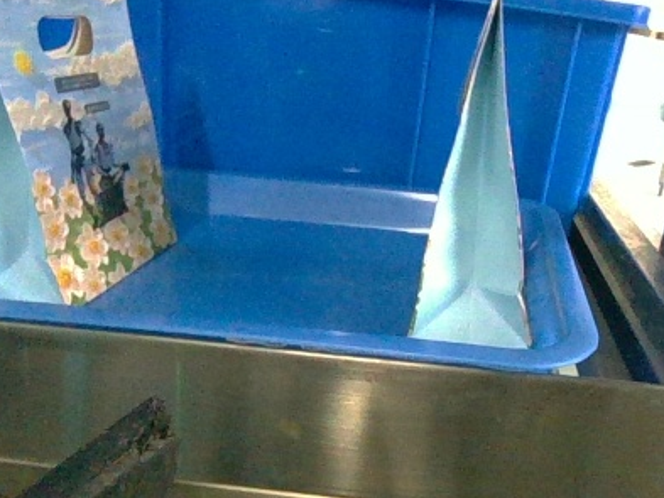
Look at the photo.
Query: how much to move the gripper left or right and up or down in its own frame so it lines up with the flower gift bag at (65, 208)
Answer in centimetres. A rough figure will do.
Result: Shift 18 cm left and 8 cm down.
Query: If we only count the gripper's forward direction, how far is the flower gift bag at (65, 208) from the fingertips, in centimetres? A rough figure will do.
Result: 23 cm along the approach axis.
